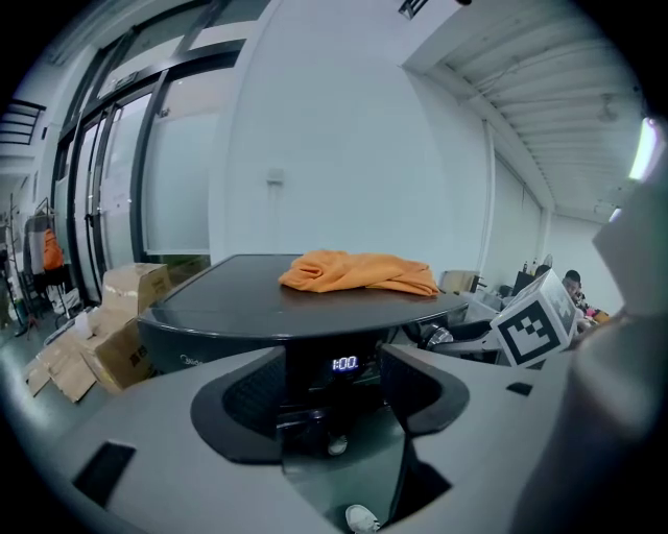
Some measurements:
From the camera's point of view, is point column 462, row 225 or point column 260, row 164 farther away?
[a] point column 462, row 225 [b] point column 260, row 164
[a] point column 462, row 225
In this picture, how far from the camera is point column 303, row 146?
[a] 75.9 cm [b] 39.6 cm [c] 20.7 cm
[a] 75.9 cm
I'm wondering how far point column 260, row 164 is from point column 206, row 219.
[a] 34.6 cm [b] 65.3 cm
[b] 65.3 cm
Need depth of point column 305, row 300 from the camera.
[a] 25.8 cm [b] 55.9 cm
[a] 25.8 cm
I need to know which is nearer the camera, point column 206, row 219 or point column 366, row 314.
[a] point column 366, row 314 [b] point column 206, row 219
[a] point column 366, row 314
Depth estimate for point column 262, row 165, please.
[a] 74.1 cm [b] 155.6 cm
[a] 74.1 cm
